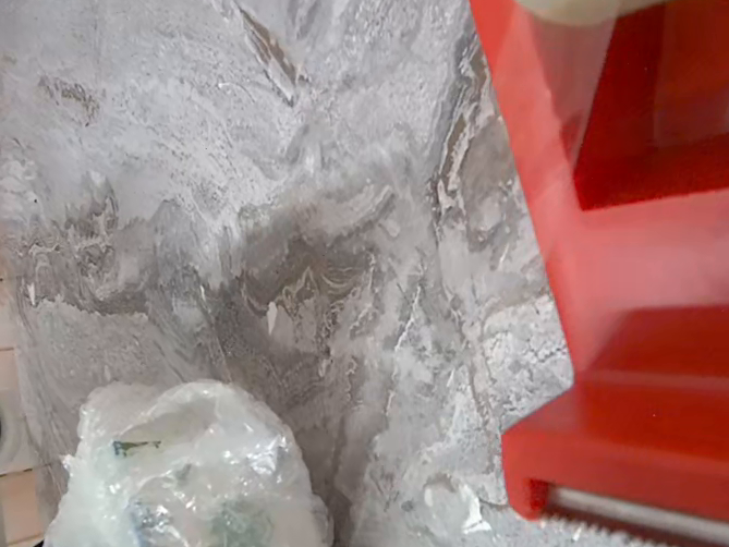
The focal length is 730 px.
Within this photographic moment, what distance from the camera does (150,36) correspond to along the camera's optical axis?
37.2cm

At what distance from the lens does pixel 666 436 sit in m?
0.097

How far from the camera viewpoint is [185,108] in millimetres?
349

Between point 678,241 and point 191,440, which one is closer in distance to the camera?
point 678,241

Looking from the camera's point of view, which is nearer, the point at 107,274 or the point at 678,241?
the point at 678,241

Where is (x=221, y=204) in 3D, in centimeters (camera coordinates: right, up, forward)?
(-6.4, 2.7, 33.0)

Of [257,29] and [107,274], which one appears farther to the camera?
[107,274]

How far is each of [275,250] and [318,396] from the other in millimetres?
58

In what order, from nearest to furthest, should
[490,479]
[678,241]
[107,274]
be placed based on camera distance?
1. [678,241]
2. [490,479]
3. [107,274]

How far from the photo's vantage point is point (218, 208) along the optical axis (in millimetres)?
333

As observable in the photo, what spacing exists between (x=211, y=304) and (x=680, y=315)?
0.266 metres

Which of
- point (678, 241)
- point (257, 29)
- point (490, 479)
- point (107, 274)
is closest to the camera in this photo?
point (678, 241)

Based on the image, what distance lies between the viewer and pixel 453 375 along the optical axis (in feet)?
0.719

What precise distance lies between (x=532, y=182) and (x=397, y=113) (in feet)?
0.357

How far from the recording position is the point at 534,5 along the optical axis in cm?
11.4

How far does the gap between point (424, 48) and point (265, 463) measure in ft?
0.415

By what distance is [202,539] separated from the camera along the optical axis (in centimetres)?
21.6

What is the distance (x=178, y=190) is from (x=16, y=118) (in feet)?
1.003

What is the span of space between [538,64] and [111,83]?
0.354m

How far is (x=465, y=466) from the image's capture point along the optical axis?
0.217 meters

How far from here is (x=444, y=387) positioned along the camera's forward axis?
223 mm

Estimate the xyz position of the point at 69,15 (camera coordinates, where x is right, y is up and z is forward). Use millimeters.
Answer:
(-183, 146, 467)

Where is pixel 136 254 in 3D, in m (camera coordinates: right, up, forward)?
(-0.130, 0.009, 0.418)
